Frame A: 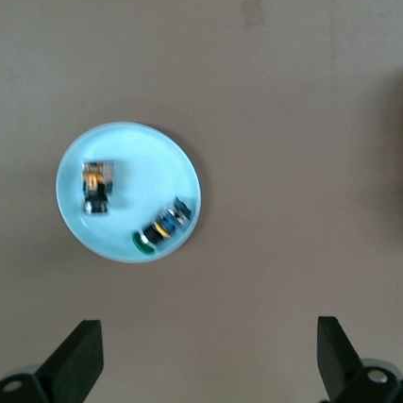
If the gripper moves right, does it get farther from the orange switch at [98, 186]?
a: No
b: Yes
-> b
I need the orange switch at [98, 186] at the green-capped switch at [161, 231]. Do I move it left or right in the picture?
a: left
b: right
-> b
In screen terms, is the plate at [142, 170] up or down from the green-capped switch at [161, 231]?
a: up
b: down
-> a
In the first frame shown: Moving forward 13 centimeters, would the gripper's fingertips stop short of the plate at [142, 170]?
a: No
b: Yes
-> b
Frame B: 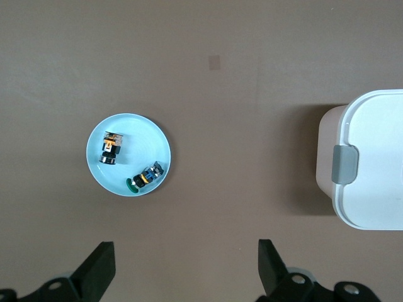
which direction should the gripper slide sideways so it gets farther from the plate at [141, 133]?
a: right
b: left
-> a
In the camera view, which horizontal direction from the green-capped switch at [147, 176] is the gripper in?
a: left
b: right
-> b
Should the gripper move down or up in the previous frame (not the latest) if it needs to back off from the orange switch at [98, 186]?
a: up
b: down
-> b
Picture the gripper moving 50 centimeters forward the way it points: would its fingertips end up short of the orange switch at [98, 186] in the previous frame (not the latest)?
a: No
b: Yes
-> a
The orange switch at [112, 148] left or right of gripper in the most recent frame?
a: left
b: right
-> a
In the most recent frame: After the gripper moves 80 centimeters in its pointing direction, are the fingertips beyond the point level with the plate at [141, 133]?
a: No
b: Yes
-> b
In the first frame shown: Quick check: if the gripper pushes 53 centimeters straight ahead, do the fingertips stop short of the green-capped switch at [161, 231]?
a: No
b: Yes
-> a
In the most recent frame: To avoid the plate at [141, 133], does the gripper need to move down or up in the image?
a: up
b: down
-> b
